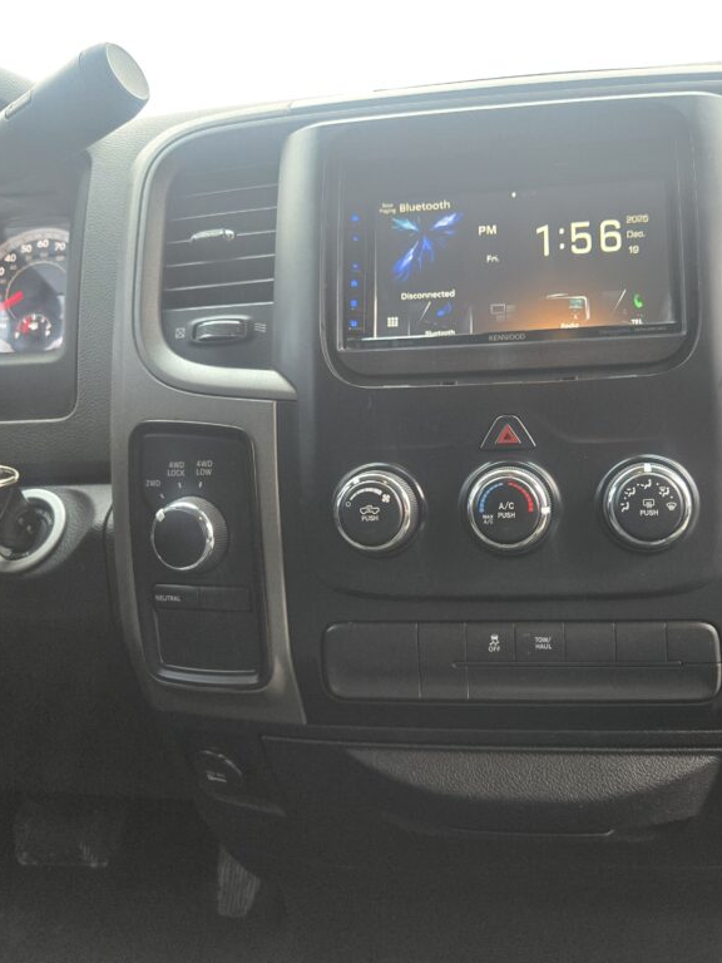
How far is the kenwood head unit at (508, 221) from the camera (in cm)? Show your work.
Endpoints: (322, 238), (691, 238)
Actual size ≈ 19.4 cm
Size in the image = 691 − 322 = 369 px
Focal length ≈ 850 px
Depth = focal length × actual size / size in the image = 850 × 19.4 / 369 = 44.7 cm
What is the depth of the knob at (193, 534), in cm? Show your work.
Endpoints: (150, 534), (227, 534)
Actual size ≈ 4.1 cm
Size in the image = 227 − 150 = 77 px
Depth = focal length × actual size / size in the image = 850 × 4.1 / 77 = 45.3 cm
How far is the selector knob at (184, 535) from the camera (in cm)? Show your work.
Endpoints: (150, 534), (227, 534)
Actual size ≈ 4.0 cm
Size in the image = 227 − 150 = 77 px
Depth = focal length × actual size / size in the image = 850 × 4.0 / 77 = 44.2 cm
